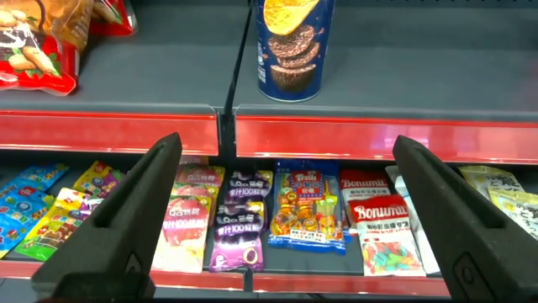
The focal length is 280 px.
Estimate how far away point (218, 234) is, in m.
0.607
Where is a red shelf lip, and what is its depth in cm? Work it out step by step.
Pixel: (271, 135)
Endpoints: (386, 159), (387, 119)
Size in the image = √((387 - 386)² + (159 - 119)²) = 40 px
Real size ≈ 3.9 cm
Depth = focal length · real size / size in the image = 280 · 3.9 / 40 = 27.3 cm
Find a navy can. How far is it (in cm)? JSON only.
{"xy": [292, 20], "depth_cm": 21.6}
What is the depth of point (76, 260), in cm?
6.8
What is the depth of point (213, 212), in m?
0.635
